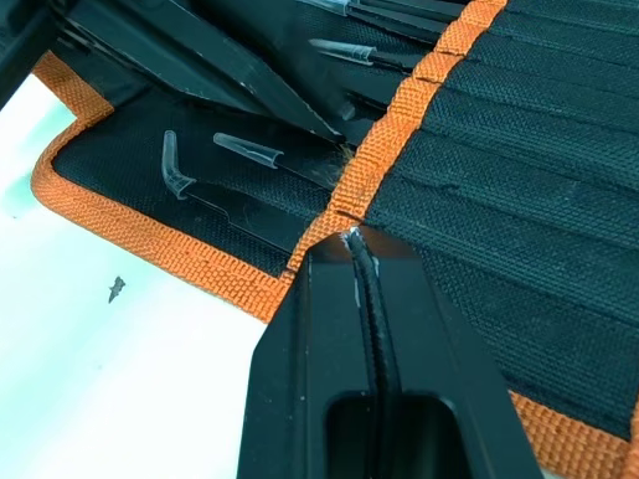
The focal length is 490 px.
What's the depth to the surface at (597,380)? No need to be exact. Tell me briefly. Somewhere near 3 in.
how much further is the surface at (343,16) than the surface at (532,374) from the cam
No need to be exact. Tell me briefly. Roughly 3 in farther from the camera.
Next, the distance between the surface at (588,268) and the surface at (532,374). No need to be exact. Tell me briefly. Around 1 in, point to point.
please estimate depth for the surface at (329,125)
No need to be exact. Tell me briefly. I'd say 5 in.
